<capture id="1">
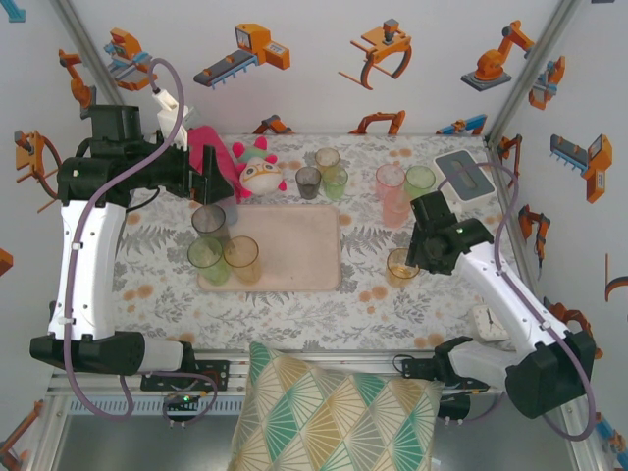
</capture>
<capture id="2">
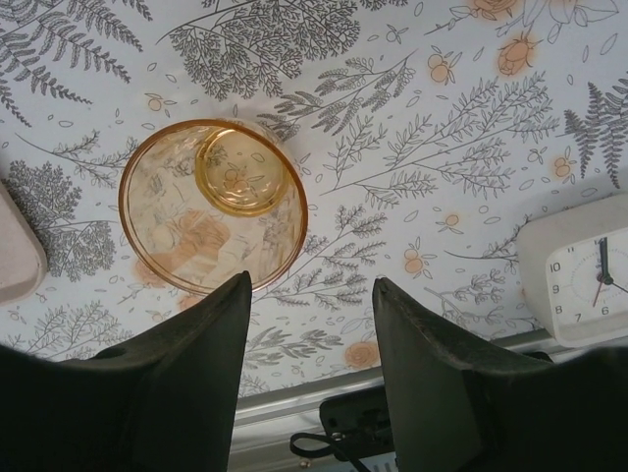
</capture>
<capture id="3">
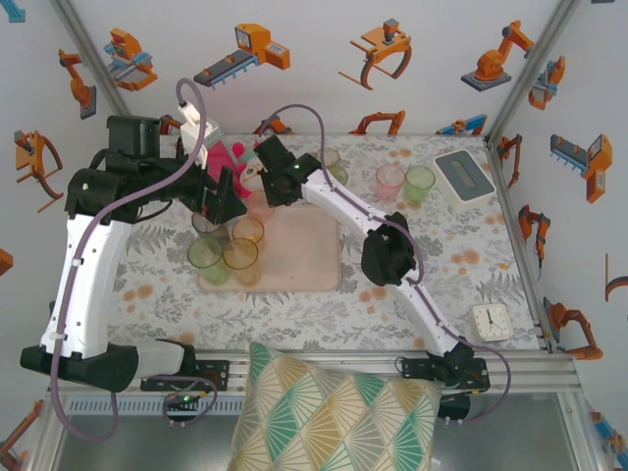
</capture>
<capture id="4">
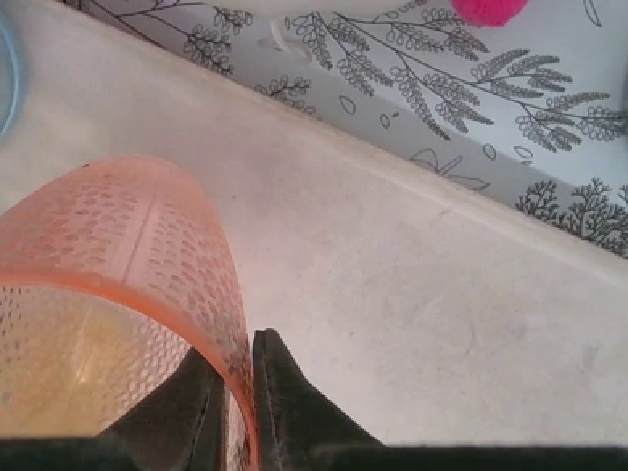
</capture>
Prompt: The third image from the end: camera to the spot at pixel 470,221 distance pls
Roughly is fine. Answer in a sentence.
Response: The spot at pixel 470,221 sits about 271 millimeters away.

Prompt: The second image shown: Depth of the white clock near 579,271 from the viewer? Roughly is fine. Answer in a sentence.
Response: I'd estimate 256 millimeters.

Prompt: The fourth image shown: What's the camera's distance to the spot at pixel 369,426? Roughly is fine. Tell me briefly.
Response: 233 millimeters from the camera.

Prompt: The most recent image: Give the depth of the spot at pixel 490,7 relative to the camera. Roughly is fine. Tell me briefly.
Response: Depth: 173 millimeters.

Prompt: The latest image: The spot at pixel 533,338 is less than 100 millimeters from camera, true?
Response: nope

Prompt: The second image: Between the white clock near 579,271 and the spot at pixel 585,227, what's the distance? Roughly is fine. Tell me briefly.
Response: Around 32 millimeters.

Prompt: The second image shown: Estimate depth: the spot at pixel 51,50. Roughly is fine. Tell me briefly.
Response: Maybe 224 millimeters.

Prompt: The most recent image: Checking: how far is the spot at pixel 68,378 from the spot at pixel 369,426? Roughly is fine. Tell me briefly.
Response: Just about 114 millimeters.

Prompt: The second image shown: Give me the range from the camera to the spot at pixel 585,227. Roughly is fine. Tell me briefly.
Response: Somewhere near 242 millimeters.

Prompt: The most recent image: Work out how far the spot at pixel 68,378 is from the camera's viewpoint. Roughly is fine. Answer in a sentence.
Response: The camera is 166 millimeters from the spot at pixel 68,378.

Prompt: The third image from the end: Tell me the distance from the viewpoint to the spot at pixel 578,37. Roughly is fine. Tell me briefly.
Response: Depth: 226 millimeters.

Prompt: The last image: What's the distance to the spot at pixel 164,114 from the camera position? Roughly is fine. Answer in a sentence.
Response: The depth is 212 millimeters.

